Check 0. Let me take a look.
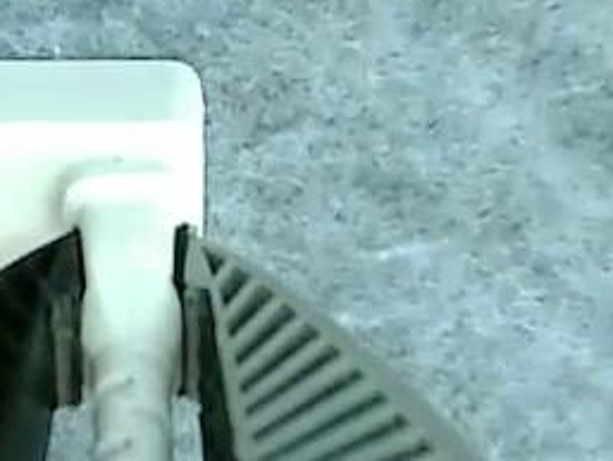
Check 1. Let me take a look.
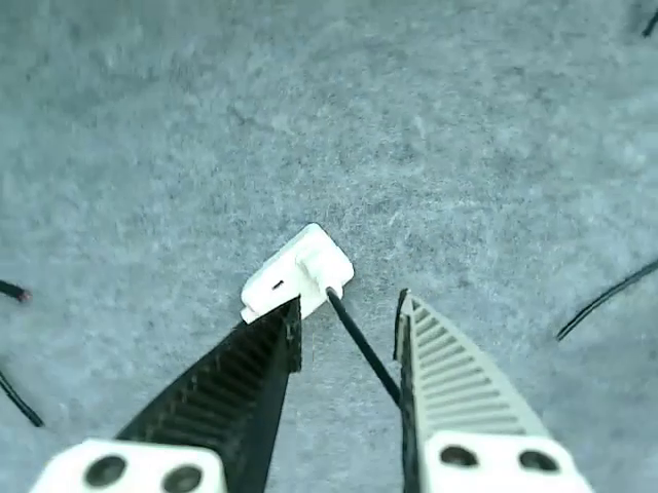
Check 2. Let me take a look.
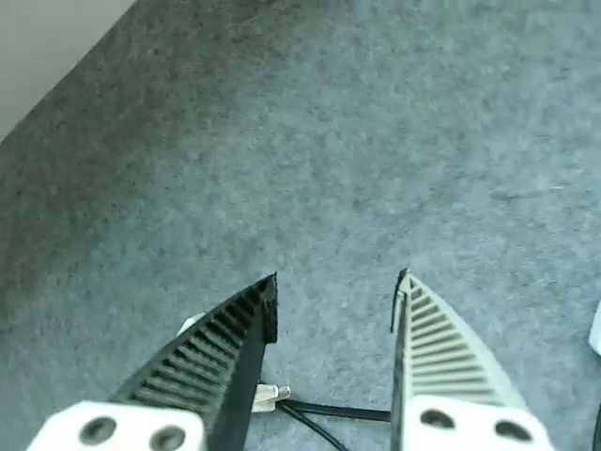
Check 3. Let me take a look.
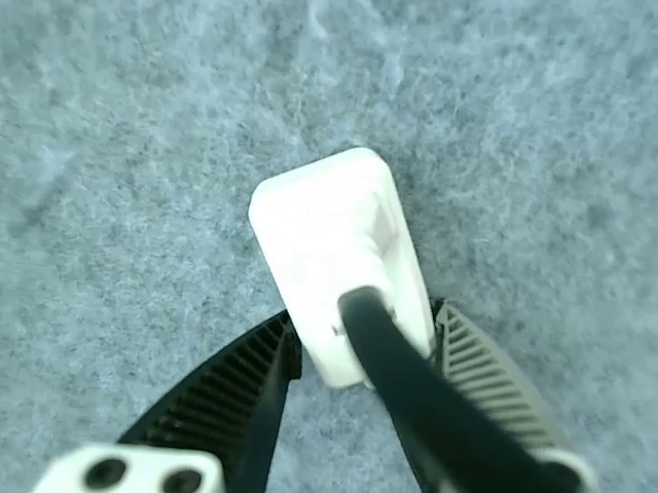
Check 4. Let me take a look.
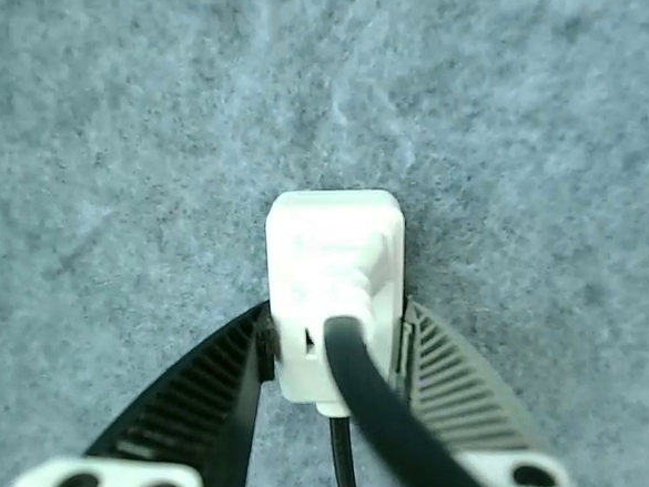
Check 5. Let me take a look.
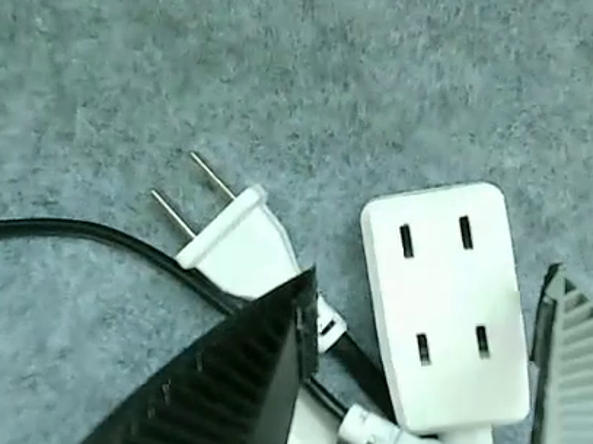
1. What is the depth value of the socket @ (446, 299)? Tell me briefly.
It's about 13.0 centimetres away.
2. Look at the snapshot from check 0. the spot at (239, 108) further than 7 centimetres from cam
Yes
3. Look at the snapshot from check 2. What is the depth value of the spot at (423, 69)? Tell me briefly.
Around 22.7 centimetres.
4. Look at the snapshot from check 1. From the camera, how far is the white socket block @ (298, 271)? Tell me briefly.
The white socket block @ (298, 271) sits about 21.5 centimetres away.
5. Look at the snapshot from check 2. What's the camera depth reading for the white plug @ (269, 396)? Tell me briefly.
Looks like 25.2 centimetres.
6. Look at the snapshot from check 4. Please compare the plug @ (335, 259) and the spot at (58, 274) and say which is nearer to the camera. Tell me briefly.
The plug @ (335, 259), it seems.
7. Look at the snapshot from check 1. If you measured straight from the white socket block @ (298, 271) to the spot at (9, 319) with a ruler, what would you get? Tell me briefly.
~14.6 centimetres
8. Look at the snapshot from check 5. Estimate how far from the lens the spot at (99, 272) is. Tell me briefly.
Roughly 16.1 centimetres.
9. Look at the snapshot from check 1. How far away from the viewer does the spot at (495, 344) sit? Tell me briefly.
I'd estimate 24.3 centimetres.
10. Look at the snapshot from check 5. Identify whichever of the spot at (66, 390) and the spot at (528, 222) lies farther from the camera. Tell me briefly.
The spot at (66, 390) is the farther one.
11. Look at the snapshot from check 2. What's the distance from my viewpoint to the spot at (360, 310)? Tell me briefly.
I'd say 23.7 centimetres.
